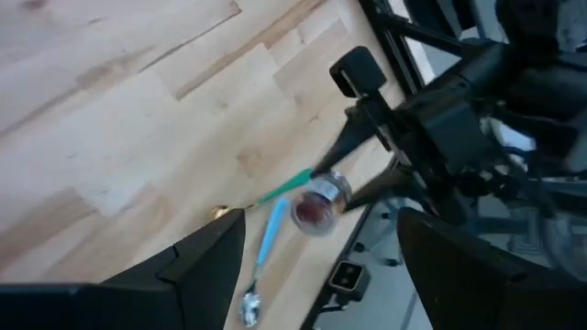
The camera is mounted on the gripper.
Prompt: What is the depth gap between the gripper fingertips and the spice jar at pixel 318,205, along the approach direction only, in cm?
Response: Measured along the approach axis, the fingertips are short of the spice jar at pixel 318,205 by 12.1 centimeters.

